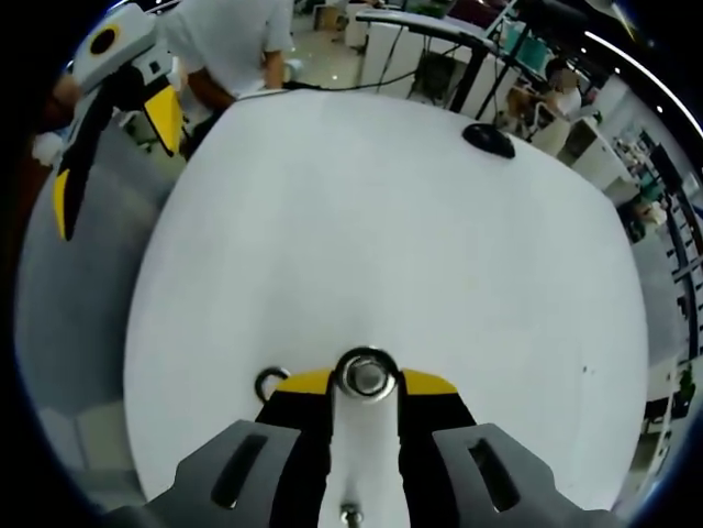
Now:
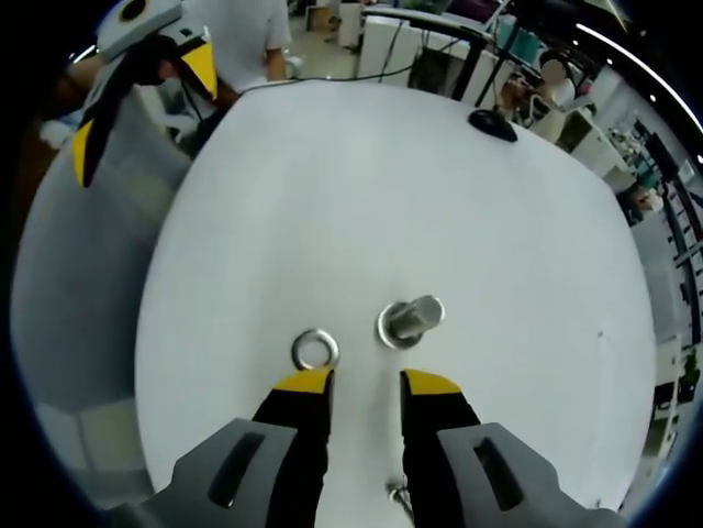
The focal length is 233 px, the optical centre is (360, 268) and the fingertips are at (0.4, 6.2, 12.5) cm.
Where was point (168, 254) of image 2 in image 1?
[156, 270]
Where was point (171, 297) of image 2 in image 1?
[159, 313]
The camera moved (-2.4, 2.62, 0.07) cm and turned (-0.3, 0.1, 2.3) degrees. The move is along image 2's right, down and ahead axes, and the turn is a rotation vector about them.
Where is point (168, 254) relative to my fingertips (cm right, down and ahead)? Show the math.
Same point in image 1: (156, 270)
Lens distortion: too large to triangulate
Depth by eye: about 17.6 cm
Right of the camera: about -19.3 cm
Down from the camera: about -1.4 cm
From the fingertips = (right, down, depth) - fingertips = (-19.3, -1.4, 17.6) - (0.4, 6.2, 12.5) = (-19.7, -7.6, 5.1) cm
If I closed now, would that point be between the fingertips? no
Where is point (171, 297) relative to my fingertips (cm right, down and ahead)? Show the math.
Same point in image 1: (159, 313)
Lens distortion: too large to triangulate
Depth by eye: about 16.2 cm
Right of the camera: about -17.4 cm
Down from the camera: about 2.7 cm
From the fingertips = (right, down, depth) - fingertips = (-17.4, 2.7, 16.2) - (0.4, 6.2, 12.5) = (-17.8, -3.5, 3.7) cm
If I closed now, would that point be between the fingertips? no
